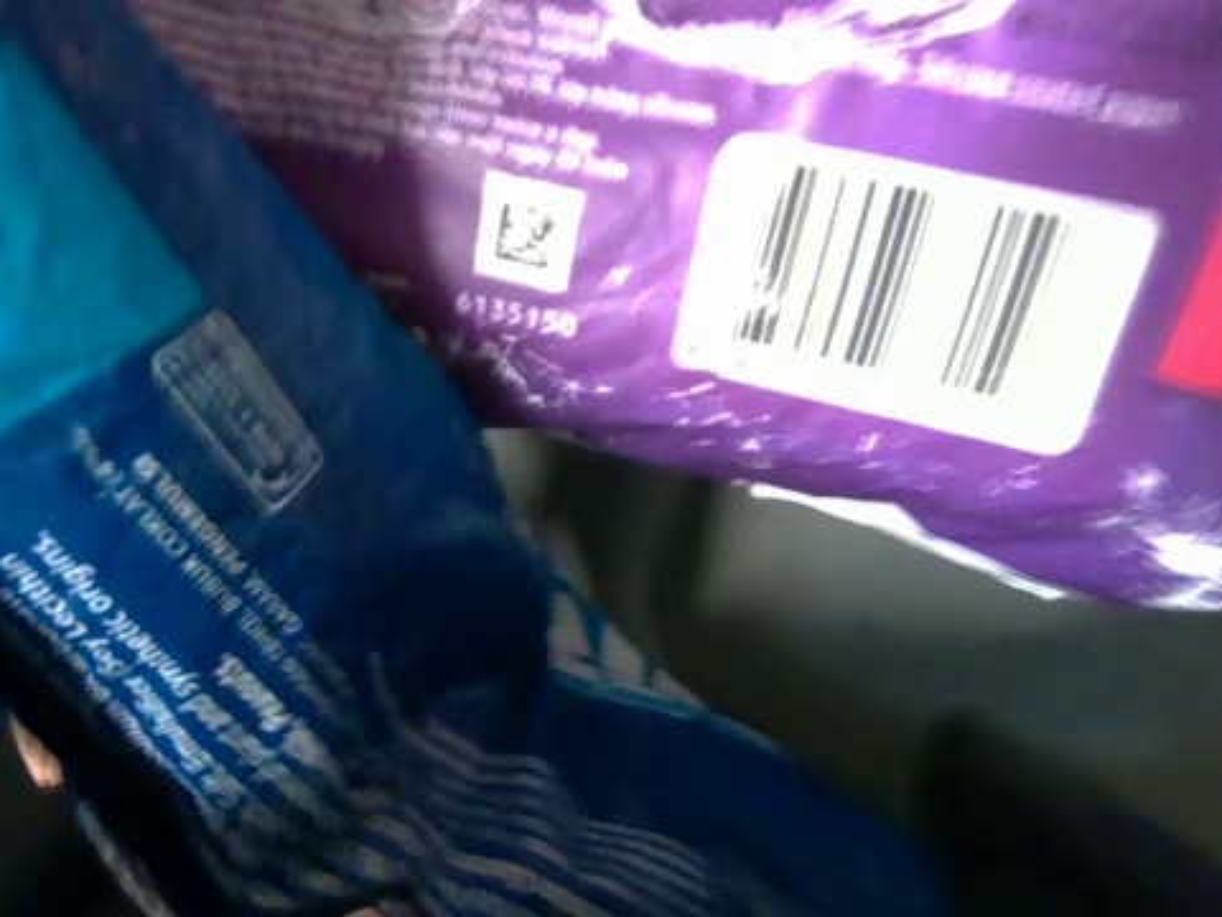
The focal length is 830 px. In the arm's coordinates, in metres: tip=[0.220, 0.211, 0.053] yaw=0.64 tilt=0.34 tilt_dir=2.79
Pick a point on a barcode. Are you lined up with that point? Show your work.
Barcode: at (910, 291)
Spot straight below the gripper: (566, 753)
Offset right in the image ~ 0.031 m
Offset up in the image ~ 0.052 m
Image right, in the arm's axes = (cos(yaw), sin(yaw)) = (cos(0.64), sin(0.64)) = (0.802, 0.597)
Image up, in the arm's axes = (-sin(yaw), cos(yaw)) = (-0.597, 0.802)
Move = offset right * image right + offset up * image up = 0.031 * (0.802, 0.597) + 0.052 * (-0.597, 0.802) = (-0.006, 0.060) m
New position = tip + move = (0.220, 0.211) + (-0.006, 0.060) = (0.214, 0.271) m
Length of the move = sqrt((-0.006)**2 + 0.060**2) = 0.060 m
Lined up (within 0.02 m)? 0.060 >= 0.02, so no
